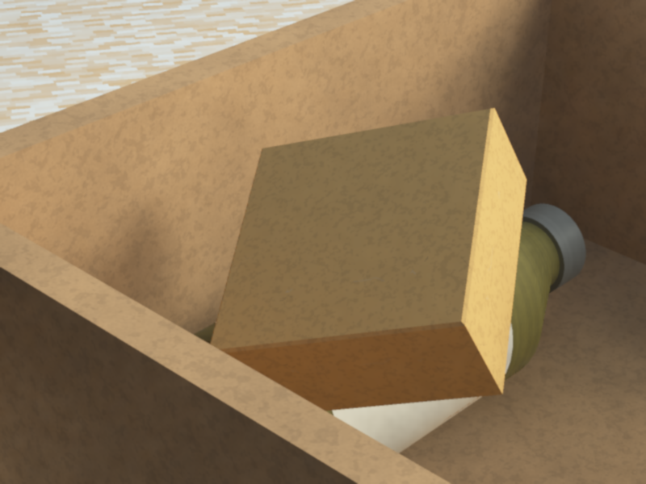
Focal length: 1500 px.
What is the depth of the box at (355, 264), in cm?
40.3
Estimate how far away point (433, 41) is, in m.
0.525
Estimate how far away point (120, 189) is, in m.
0.437
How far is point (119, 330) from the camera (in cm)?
32.8
